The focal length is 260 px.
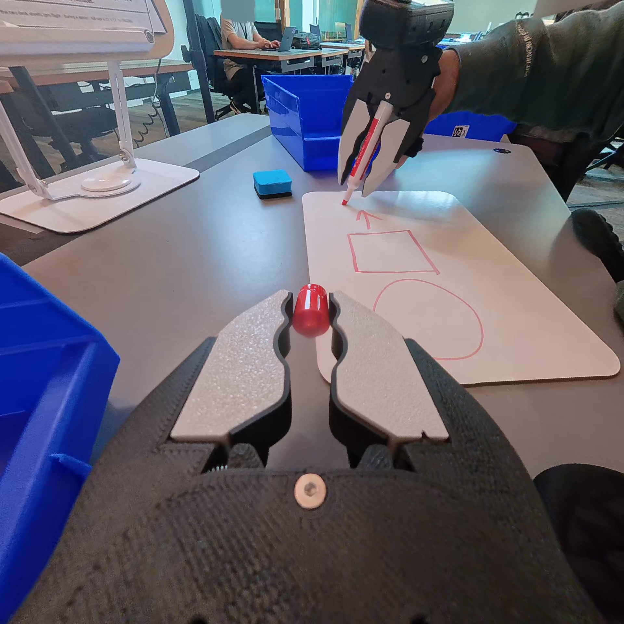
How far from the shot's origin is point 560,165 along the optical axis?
718 mm

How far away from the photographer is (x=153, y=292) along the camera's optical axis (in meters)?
0.240

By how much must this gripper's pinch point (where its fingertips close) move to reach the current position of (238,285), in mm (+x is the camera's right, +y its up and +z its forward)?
(-70, 16, 104)

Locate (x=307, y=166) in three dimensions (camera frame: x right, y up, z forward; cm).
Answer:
(-0.8, 25.1, 45.0)

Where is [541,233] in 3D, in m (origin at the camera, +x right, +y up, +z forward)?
(0.288, 0.098, 0.329)

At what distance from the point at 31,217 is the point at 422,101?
18.70 inches

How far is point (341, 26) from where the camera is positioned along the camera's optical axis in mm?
4839

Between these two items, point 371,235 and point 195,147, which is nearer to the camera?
point 371,235

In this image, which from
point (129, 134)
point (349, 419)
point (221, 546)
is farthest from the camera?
point (129, 134)

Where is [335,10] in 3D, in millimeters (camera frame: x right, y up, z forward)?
(426, 5531, 4804)

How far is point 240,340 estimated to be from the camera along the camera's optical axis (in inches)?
3.66

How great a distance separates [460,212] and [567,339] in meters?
0.220

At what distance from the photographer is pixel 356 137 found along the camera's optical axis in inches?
12.77

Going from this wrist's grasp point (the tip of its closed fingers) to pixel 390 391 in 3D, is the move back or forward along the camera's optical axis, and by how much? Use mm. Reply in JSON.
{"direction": "back", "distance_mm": 70}

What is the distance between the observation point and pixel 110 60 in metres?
0.306

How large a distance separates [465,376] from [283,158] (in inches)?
19.42

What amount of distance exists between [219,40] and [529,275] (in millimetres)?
4554

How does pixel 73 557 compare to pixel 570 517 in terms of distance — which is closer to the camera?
pixel 73 557

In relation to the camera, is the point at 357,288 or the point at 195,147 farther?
the point at 195,147

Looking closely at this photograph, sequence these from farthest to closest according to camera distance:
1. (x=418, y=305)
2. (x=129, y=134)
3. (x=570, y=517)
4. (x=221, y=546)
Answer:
(x=129, y=134) → (x=418, y=305) → (x=570, y=517) → (x=221, y=546)

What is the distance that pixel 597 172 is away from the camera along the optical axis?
2.591 metres

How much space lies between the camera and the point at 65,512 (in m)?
0.106

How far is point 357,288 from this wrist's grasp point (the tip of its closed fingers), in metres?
0.114

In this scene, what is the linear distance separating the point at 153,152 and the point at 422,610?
0.673 m

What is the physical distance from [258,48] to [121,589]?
4.343m

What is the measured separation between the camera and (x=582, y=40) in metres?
0.280

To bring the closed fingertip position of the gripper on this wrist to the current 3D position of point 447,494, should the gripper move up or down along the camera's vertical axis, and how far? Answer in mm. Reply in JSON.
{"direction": "down", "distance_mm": 43}
